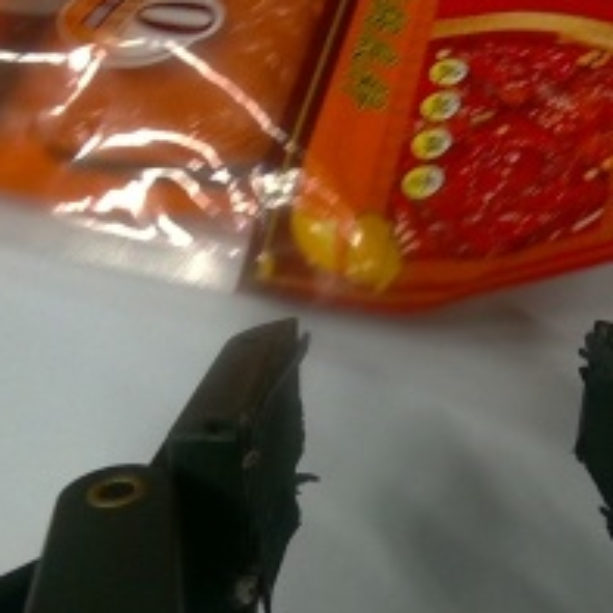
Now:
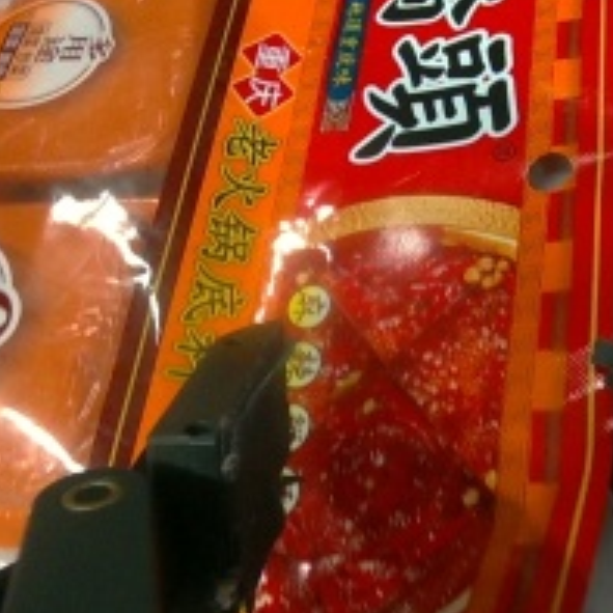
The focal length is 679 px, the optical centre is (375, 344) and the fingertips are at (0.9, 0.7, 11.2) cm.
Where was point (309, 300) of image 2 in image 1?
[448, 68]
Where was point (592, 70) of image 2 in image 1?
out of view
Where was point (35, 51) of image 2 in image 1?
out of view
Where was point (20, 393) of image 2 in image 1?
[223, 70]
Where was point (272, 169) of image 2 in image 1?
out of view
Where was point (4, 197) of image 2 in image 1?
out of view
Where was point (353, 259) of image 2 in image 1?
[485, 46]
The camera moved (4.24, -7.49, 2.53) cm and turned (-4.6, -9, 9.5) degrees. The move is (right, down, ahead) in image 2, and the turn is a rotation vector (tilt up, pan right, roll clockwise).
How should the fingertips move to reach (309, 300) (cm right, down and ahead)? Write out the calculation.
In image 1: (448, 68)
Lens distortion: small
With the camera's turn undone = (448, 68) rotated by (4.6, 9, -9.5) degrees = (508, -24)
Shift in y = -24 - 300 = -324 px
Pixels from centre = -24 - 344 = -368 px
Depth = (focal length * move down - pixels from centre * move ahead) / shift = (679 * (-7.49) - (-368) * 2.53) / (-324) = (-5085.71 - (-931.04)) / (-324) = -4154.67 / (-324) = 12.8 cm
Right of the camera = (x - centre x) * depth / focal length = (309 - 375) * 12.8 / 679 = -1.2 cm
Down from the camera = (y - centre y) * depth / focal length = (300 - 344) * 12.8 / 679 = -0.8 cm
From the fingertips = (right, down, depth) - fingertips = (-1.2, -0.8, 12.8) - (0.9, 0.7, 11.2) = (-2.1, -1.5, 1.6) cm
Between the fingers? no
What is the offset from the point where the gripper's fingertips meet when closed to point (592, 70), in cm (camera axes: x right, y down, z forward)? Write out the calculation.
In image 1: out of view, so can't triangulate
Estimated depth ~ 12.6 cm
Right of the camera = (x - centre x) * depth / focal length = (592 - 375) * 12.6 / 679 = 4.0 cm
Down from the camera = (y - centre y) * depth / focal length = (70 - 344) * 12.6 / 679 = -5.1 cm
From the fingertips = (right, down, depth) - fingertips = (4.0, -5.1, 12.6) - (0.9, 0.7, 11.2) = (3.1, -5.8, 1.4) cm
Between the fingers? no
